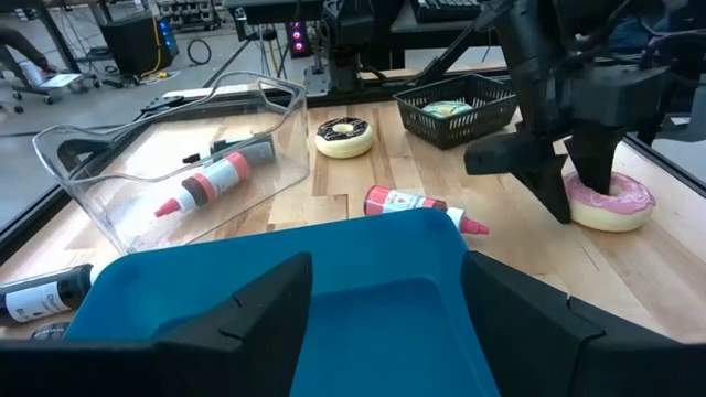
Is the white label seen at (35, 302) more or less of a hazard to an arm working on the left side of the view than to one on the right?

More.

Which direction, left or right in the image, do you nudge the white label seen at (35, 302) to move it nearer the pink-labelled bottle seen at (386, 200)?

Right.

